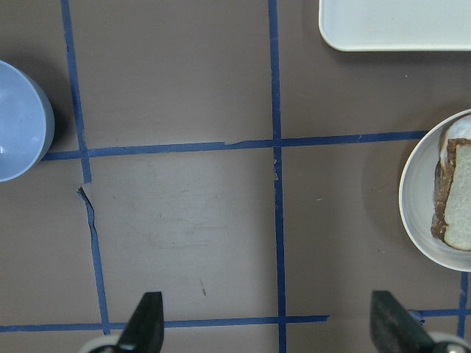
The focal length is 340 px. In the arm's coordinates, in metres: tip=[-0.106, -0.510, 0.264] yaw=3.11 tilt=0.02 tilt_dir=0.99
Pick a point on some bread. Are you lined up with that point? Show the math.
Bread: at (452, 217)
Going straight down, the gripper lands at: (251, 194)
Gap right in the image: about 0.238 m
Gap up in the image: about -0.026 m
Image right, in the arm's axes = (cos(yaw), sin(yaw)) = (cos(3.11), sin(3.11)) = (-1.000, 0.032)
Image up, in the arm's axes = (-sin(yaw), cos(yaw)) = (-0.032, -1.000)
Move = gap right * image right + gap up * image up = 0.238 * (-1.000, 0.032) + (-0.026) * (-0.032, -1.000) = (-0.237, 0.034) m
Goal = tip + move = (-0.106, -0.510) + (-0.237, 0.034) = (-0.343, -0.476) m
Length of the move = sqrt((-0.237)^2 + 0.034^2) = 0.239 m
Lined up (within 0.02 m)? 0.239 >= 0.02, so no
